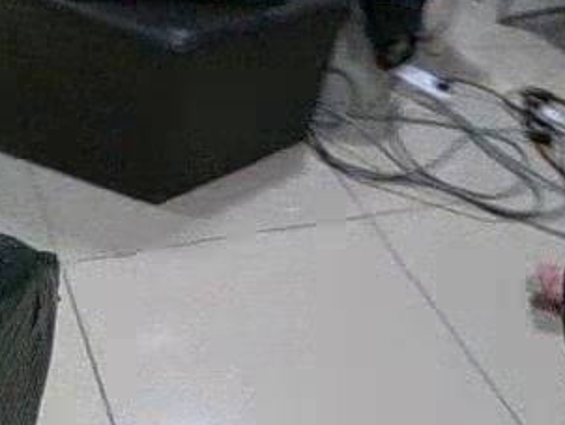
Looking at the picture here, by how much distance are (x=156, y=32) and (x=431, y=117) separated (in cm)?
68.5

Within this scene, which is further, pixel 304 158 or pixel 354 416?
pixel 304 158

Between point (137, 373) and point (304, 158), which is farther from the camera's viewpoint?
point (304, 158)

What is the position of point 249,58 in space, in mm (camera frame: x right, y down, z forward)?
(-48, -219, 1077)

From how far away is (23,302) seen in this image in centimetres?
8.4

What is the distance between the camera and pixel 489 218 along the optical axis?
1.29m

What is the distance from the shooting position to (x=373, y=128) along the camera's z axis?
1.41 metres

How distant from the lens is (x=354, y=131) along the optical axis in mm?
1386

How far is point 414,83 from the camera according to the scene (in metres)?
1.50

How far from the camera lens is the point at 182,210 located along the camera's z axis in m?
1.14

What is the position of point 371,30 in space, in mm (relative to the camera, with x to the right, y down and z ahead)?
(150, -309, 1293)

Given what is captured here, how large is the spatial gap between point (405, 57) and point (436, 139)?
0.17 metres

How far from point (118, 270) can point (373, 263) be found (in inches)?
15.00

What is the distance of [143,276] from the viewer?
103.1cm

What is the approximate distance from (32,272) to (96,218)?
1031mm

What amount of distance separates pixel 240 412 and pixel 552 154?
2.866 feet

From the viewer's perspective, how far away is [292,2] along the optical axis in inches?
43.41

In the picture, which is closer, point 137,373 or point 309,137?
point 137,373

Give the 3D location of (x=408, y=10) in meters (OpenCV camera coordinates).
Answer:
(0.214, -0.344, 1.294)

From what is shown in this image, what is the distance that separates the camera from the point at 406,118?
4.766ft

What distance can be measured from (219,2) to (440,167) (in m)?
0.53
